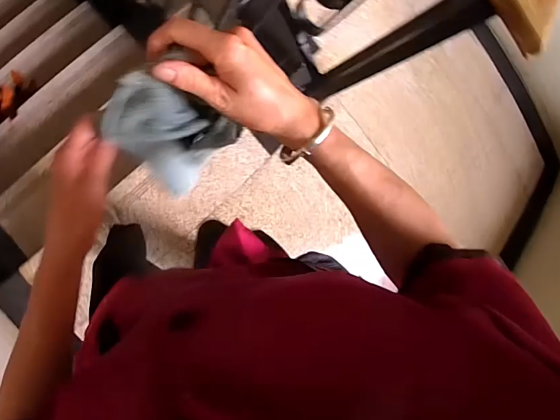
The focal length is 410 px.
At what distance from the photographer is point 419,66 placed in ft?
5.16

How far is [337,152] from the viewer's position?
0.32m

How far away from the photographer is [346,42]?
4.534 feet

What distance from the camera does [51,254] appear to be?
0.985ft

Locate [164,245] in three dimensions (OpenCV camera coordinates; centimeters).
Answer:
(-35.4, 11.4, 124.0)

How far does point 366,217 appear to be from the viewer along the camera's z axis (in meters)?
0.36

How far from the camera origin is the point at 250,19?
1.23m

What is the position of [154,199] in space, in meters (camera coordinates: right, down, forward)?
(-0.378, -0.029, 1.208)

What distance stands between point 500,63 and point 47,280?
2.13 m

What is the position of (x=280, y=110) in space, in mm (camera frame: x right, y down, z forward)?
(2, -73, 300)

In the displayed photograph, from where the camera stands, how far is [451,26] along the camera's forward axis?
0.52 metres

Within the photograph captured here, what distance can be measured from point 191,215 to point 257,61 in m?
1.02

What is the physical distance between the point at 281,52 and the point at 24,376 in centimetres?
103.9

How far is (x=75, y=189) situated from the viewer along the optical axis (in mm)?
298

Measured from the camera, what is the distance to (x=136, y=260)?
85.0cm
